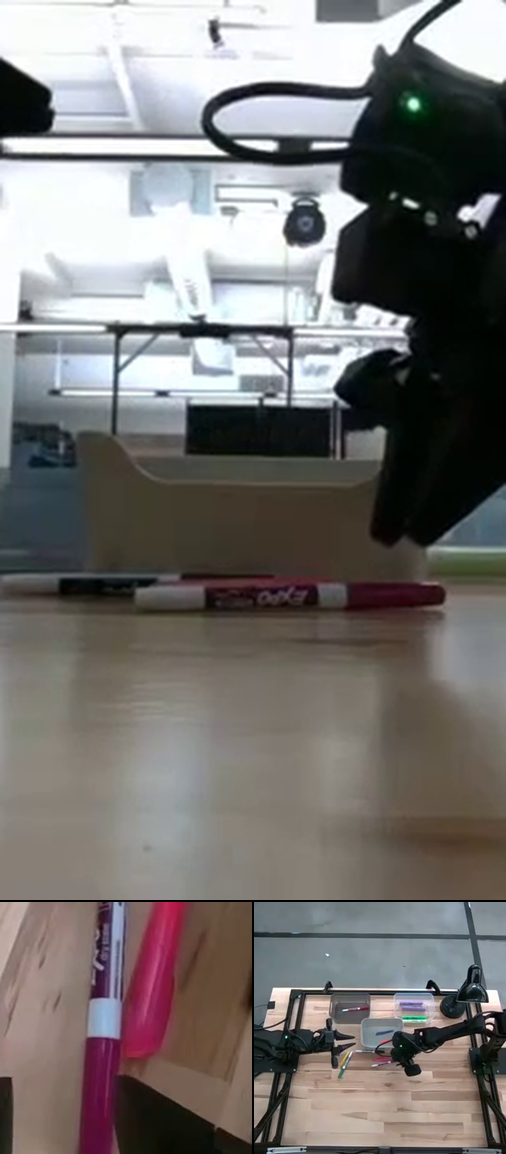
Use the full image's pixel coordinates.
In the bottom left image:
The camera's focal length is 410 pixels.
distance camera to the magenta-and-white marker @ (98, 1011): 0.135 m
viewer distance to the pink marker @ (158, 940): 0.144 m
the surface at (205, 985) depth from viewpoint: 0.155 m
